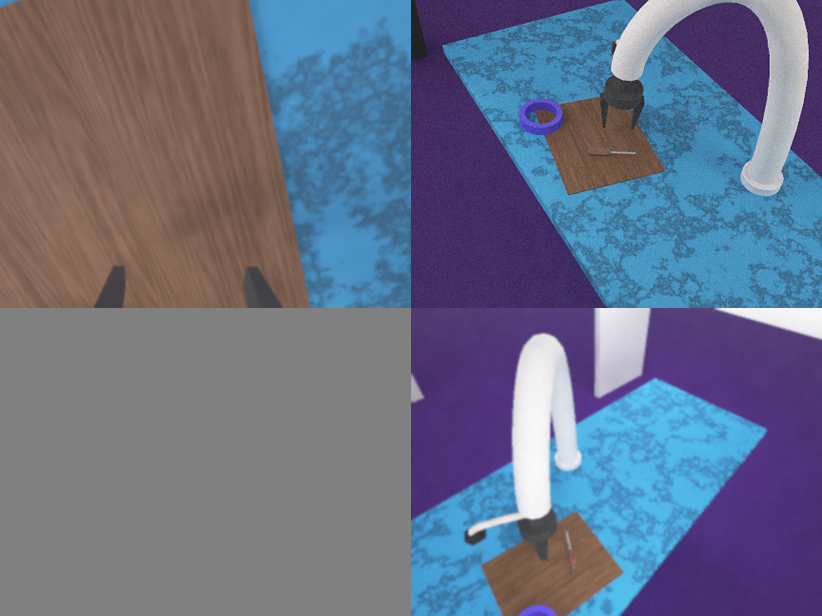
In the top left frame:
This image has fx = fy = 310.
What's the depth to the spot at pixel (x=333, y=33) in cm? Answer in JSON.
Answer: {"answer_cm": 14.8}
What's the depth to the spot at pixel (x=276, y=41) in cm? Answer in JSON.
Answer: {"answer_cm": 14.6}
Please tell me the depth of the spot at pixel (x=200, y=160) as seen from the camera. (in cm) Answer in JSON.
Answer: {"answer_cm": 16.0}
